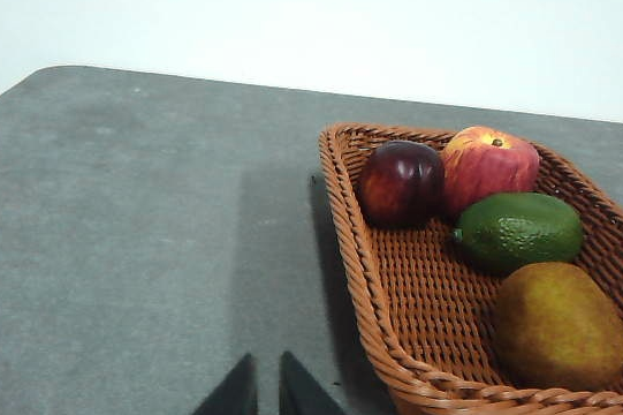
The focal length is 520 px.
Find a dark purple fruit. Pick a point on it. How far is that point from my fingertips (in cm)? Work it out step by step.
Where the fingertips would meet: at (273, 368), depth ≈ 12.3 cm
Dark purple fruit: at (401, 180), depth ≈ 36.9 cm
Forward = object depth - fingertip depth = 36.9 - 12.3 = 24.6 cm
Right of the fingertips ≈ 9.2 cm
Down from the fingertips ≈ -7.4 cm
Distance = √(forward² + right² + down²) = √(24.6² + 9.2² + (-7.4)²) = 27.3 cm
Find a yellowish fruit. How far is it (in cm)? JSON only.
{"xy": [560, 326], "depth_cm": 25.4}
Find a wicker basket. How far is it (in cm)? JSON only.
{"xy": [375, 334], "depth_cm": 22.1}
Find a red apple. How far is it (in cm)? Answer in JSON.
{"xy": [491, 165], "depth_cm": 37.1}
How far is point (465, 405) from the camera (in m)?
0.199
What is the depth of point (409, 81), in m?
0.708
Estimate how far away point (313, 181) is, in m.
0.478
